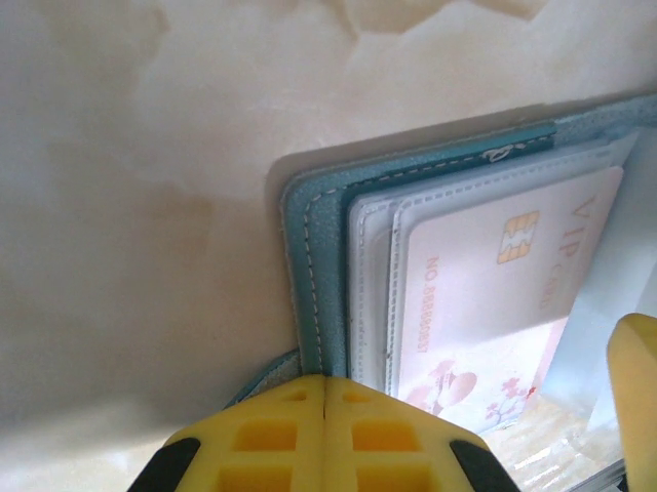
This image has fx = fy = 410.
Q: Any idea how far pixel (117, 420) is from the table at (124, 205)? [m] Tell me briefly.
A: Estimated: 0.05 m.
Q: In this image, is the table at (124, 205) over 0.081 m away from the camera? Reply YES or NO.
A: NO.
Q: Which one is closer to the lens, pixel (596, 115) or pixel (194, 176), in this image? Answer in a sentence.
A: Pixel (194, 176) is the nearer one.
Q: What's the distance from my viewpoint to pixel (377, 264)? [m] Tell me briefly.
A: Looks like 0.07 m.
Q: So how far away from us is pixel (117, 420) in this picture? [m] Answer in a sentence.
A: The camera is 0.08 m from pixel (117, 420).
Q: I'm wondering how far pixel (596, 115) is from pixel (54, 294). [m] Tell me briefly.
A: About 0.11 m, straight-line.
Q: Seen from the camera, which is farther off, pixel (185, 413) or pixel (54, 294)? Tell me briefly.
A: Farther: pixel (185, 413)
Q: Give me the depth of pixel (185, 420). [m] Tell me briefly.
A: 0.09 m from the camera.
